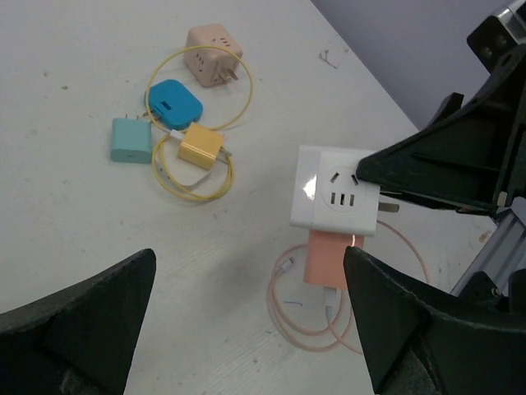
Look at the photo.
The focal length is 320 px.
Suppose someone insists the yellow plug located at (200, 147) is not closer to the camera than the white socket block located at (331, 201). Are they wrong or right?
A. right B. wrong
A

If you widened the canvas to add room next to the yellow plug located at (200, 147) on the side away from the white socket block located at (331, 201), which edge would you extend, left or right?
A. right B. left
B

Sweeping your eyes across the image from right to left, which do you reach first, the teal plug located at (130, 133) or the white socket block located at (331, 201)?
A. the teal plug B. the white socket block
B

For which would a laser rangefinder at the camera measure a longer light flight time: the teal plug located at (130, 133) or the white socket block located at (331, 201)?
A. the white socket block B. the teal plug
B

